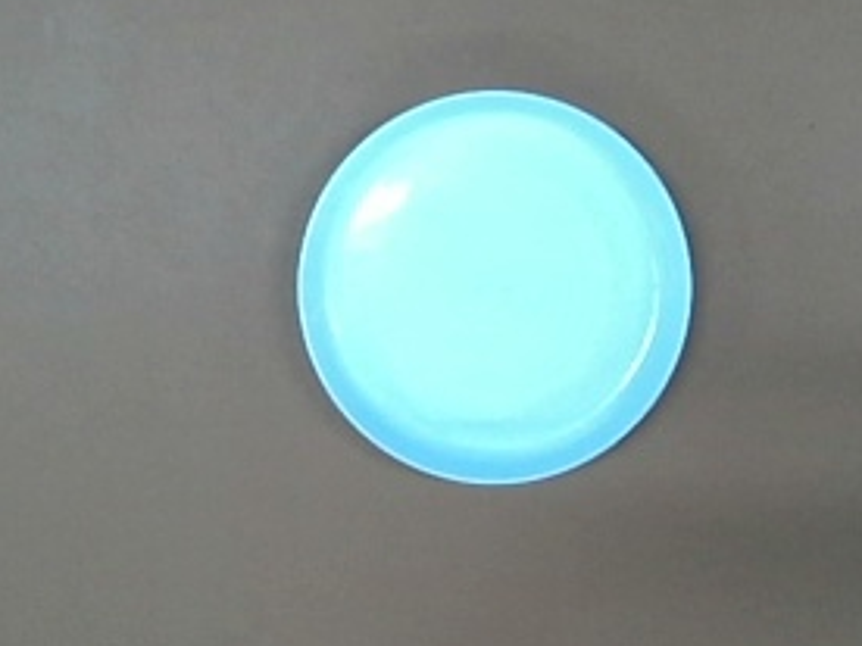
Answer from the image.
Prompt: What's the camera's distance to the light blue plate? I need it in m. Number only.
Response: 0.587

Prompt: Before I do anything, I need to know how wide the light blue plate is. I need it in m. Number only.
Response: 0.186

